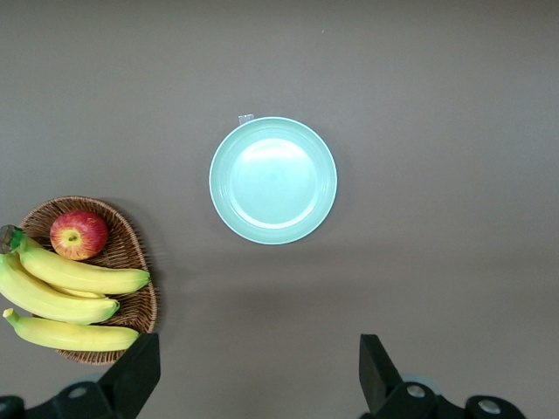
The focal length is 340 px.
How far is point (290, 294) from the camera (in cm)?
56.6
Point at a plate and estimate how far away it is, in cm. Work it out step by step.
Pixel: (272, 170)
Opposite edges: (210, 180), (336, 180)
Span in the image = 336 - 210 = 126 px
True span: about 19.8 cm
Distance from the camera = focal length * true span / span in the image = 340 * 19.8 / 126 = 53.4 cm
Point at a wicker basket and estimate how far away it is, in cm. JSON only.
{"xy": [136, 313], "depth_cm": 56.4}
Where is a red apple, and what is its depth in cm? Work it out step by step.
Pixel: (79, 231)
Opposite edges: (79, 209), (79, 259)
Span in the image = 259 - 209 = 50 px
True span: about 7.5 cm
Distance from the camera = focal length * true span / span in the image = 340 * 7.5 / 50 = 51.0 cm
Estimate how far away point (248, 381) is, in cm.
58.3
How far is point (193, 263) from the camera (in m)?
0.564
